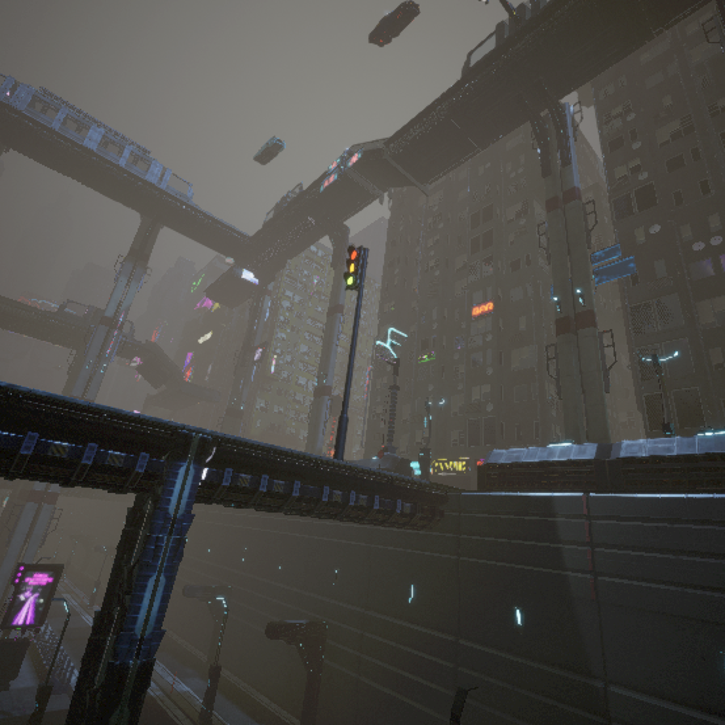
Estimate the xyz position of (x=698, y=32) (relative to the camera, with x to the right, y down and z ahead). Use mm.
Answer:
(25576, -25183, 30216)

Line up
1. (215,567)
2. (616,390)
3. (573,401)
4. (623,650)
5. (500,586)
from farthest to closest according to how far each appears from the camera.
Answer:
(616,390) → (215,567) → (573,401) → (500,586) → (623,650)

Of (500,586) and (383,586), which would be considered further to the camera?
(383,586)

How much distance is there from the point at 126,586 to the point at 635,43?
36.6 meters

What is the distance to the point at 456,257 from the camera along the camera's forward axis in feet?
141

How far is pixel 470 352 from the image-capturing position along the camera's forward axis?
35.5 m

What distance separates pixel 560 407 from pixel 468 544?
1755cm

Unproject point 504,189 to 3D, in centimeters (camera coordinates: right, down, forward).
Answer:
(1417, -1731, 4077)

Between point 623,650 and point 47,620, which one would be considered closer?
point 623,650

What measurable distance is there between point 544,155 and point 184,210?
39.1 metres

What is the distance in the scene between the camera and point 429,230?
45015 mm

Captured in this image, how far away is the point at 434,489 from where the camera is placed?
66.6ft

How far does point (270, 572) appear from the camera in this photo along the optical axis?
3041 cm

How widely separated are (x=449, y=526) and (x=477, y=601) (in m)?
3.24

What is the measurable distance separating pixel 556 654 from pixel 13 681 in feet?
97.0

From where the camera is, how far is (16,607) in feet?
81.6

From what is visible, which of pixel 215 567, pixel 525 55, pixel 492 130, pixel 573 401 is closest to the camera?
pixel 573 401

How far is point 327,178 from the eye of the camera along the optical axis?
40077 millimetres

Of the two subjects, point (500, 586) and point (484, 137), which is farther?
point (484, 137)

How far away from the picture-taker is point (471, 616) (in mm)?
18253

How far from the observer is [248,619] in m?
30.2

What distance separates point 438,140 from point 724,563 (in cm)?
3095

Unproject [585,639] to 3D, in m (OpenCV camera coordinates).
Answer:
(7.87, 9.71, 14.85)
